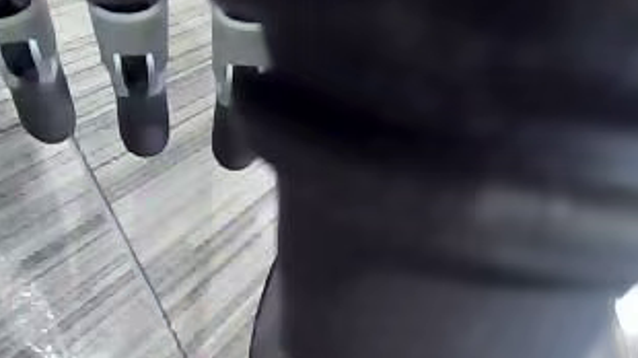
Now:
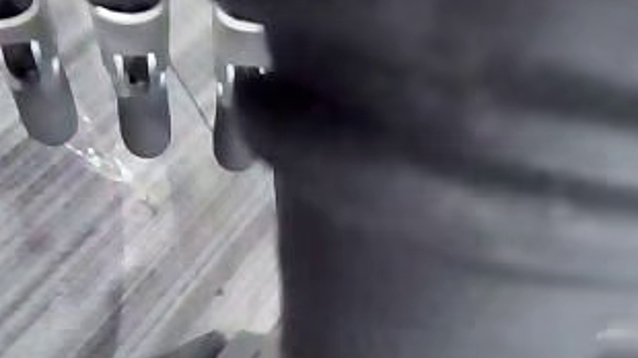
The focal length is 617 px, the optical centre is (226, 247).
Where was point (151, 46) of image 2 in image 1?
on the gripper
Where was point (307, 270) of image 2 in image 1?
on the gripper
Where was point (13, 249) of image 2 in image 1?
out of view
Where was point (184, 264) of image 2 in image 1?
out of view
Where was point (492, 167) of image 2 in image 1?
on the gripper
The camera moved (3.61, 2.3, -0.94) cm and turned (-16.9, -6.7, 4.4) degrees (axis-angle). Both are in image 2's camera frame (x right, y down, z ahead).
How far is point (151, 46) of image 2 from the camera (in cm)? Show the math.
In image 1: it moves with the camera, so can't triangulate
Depth: about 12.7 cm
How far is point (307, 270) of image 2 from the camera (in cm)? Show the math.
In image 1: it moves with the camera, so can't triangulate
Depth: about 6.7 cm
